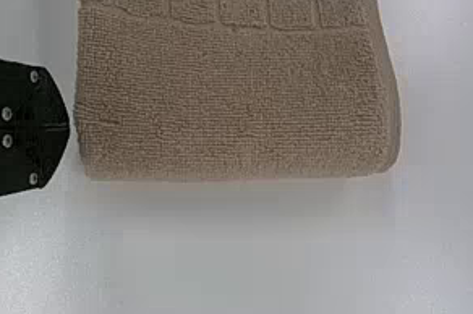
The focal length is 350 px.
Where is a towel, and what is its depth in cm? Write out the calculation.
Pixel: (237, 81)
Opposite edges: (78, 56), (387, 56)
Size in pixels = 387 − 78 = 309 px
Actual size ≈ 17.8 cm
Depth = focal length × actual size / size in pixels = 350 × 17.8 / 309 = 20.2 cm
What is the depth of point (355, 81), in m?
0.20
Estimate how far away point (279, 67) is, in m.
0.20
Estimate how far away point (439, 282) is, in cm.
21.7
